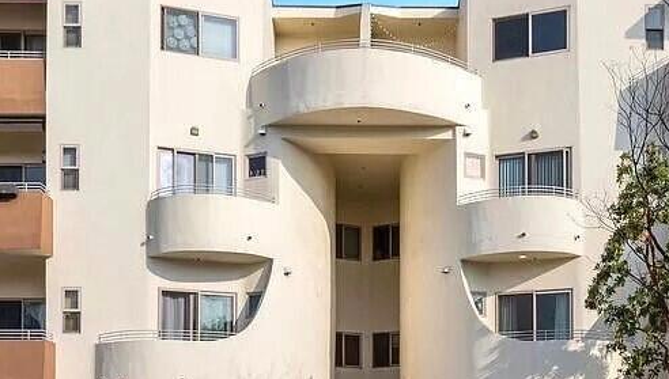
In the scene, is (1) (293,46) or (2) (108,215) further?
(1) (293,46)

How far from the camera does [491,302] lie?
3214 centimetres

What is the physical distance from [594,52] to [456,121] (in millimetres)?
3602

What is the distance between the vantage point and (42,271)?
3275 centimetres

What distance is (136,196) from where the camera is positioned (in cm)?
3145

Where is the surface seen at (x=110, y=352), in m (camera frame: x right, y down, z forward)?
(-4.99, 3.64, 30.45)

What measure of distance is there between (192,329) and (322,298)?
13.1 ft

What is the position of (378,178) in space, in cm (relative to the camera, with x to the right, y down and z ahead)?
(117, -29, 3614)

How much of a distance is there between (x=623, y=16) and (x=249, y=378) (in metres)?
12.1

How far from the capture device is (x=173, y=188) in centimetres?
3186

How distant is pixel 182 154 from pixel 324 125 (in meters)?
3.40

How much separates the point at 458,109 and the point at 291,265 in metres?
5.39

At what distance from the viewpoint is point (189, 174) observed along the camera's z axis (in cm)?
3220

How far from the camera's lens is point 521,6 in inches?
1292

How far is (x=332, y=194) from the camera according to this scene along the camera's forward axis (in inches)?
1400

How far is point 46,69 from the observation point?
3198 cm

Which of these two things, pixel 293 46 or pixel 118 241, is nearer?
pixel 118 241

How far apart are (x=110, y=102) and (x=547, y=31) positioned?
1042 centimetres

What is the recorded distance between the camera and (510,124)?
107 ft

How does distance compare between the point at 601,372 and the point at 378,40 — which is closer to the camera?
the point at 601,372

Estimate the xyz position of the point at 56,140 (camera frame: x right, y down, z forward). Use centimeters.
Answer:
(-645, -113, 3176)
